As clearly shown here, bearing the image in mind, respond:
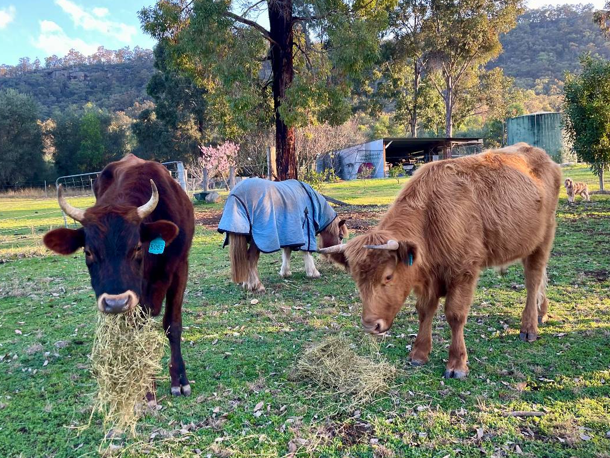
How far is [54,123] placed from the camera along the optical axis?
50.1 m

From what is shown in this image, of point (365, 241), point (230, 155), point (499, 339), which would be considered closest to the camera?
point (365, 241)

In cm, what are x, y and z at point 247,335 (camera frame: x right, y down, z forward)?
(-75, 138, 557)

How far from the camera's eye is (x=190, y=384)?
4.26 m

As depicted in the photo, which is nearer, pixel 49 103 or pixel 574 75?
pixel 574 75

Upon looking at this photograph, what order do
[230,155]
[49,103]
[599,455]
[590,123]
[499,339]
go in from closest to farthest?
[599,455]
[499,339]
[590,123]
[230,155]
[49,103]

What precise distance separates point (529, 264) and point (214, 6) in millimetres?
12164

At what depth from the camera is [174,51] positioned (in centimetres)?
1514

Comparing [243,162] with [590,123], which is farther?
[243,162]

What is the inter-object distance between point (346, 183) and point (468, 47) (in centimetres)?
1379

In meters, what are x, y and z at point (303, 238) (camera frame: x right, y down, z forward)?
(-0.03, 0.16, 7.58)

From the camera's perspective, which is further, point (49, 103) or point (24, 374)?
point (49, 103)

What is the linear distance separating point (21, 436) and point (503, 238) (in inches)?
193

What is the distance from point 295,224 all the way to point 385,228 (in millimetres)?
3319

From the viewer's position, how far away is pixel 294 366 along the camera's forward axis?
459 centimetres

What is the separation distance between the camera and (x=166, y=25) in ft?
49.8

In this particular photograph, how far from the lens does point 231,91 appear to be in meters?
13.9

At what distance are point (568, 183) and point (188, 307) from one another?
595 inches

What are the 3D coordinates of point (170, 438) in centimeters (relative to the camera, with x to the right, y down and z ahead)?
(-106, 164, 335)

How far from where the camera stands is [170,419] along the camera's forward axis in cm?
365

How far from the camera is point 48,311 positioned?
6651 mm

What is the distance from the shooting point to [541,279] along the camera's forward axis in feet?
17.9

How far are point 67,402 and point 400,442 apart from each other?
3.01 m
